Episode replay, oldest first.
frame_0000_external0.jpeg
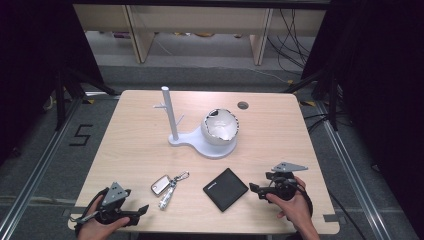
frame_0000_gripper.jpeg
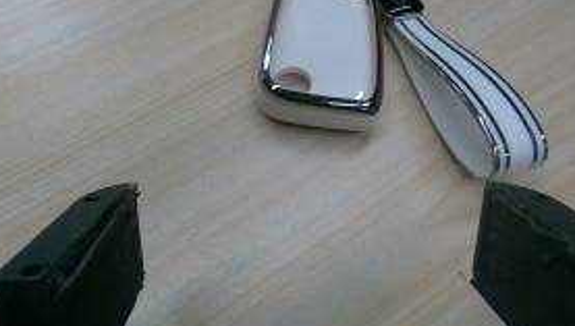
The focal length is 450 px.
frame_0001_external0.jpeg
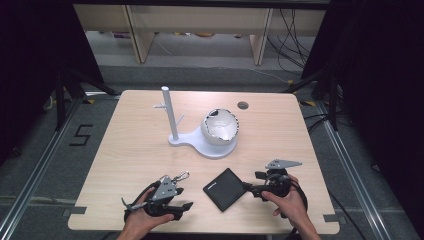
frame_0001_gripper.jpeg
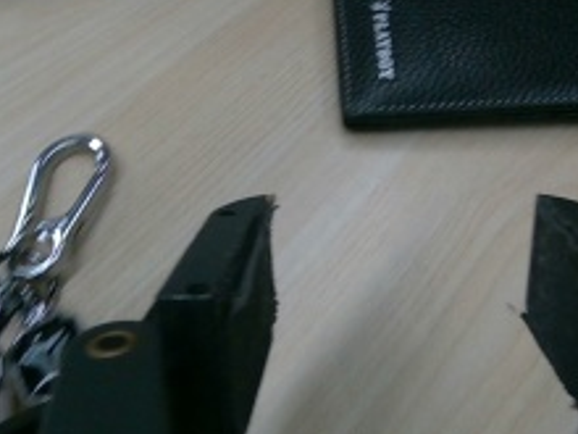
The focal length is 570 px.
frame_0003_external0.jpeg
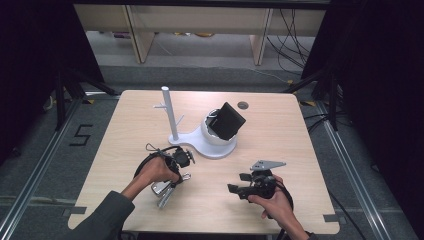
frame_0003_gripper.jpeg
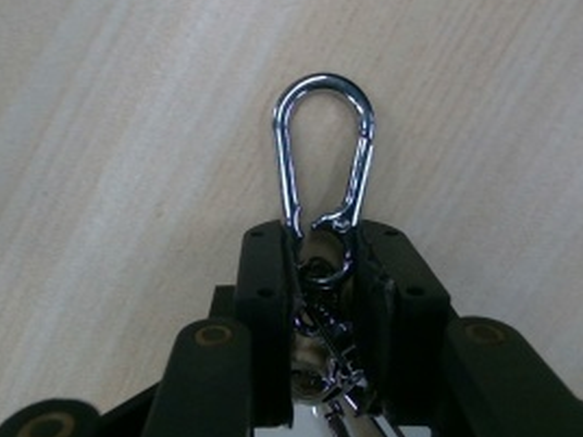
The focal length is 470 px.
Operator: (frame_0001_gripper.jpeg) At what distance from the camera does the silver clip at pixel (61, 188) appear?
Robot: About 17.1 centimeters
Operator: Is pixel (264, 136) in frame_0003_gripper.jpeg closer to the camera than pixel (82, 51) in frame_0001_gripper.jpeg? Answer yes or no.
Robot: Yes
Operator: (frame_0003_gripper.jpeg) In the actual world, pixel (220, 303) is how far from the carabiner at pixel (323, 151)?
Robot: About 4.4 centimeters
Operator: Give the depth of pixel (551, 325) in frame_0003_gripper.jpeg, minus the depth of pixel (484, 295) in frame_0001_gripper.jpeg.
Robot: -3.0 centimeters
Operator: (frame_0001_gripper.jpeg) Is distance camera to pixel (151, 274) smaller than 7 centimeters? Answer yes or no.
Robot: No
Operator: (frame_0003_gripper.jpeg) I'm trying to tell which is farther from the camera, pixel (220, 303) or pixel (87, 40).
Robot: Pixel (87, 40)
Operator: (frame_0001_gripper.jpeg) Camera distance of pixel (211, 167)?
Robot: About 17.2 centimeters
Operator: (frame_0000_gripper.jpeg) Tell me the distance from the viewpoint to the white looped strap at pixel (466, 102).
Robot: About 13.8 centimeters
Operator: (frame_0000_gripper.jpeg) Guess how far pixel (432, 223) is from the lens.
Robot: About 13.8 centimeters
